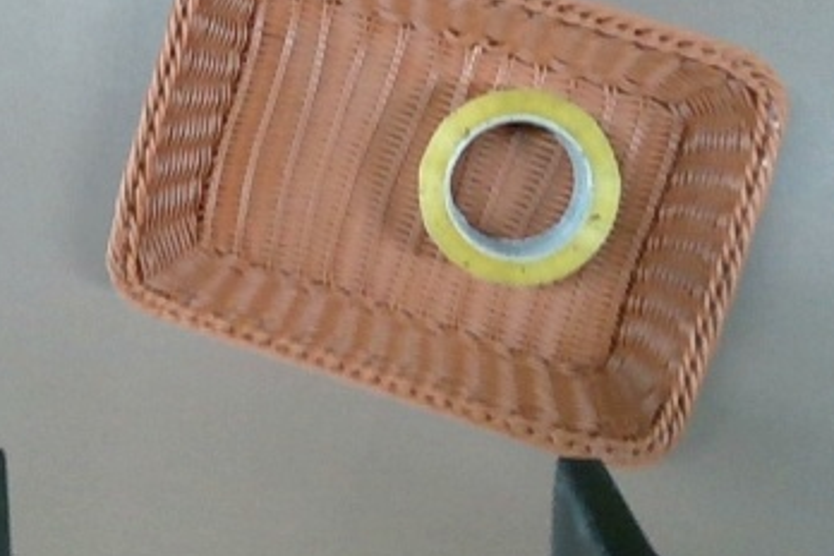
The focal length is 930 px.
With a close-up lens at one fixed working distance, which of the woven brown basket at x=324, y=44 or the tape would take more scanning to image completely?
the woven brown basket
When carrying the tape past obstacles, does the arm need less clearance than with the woven brown basket at x=324, y=44?
yes
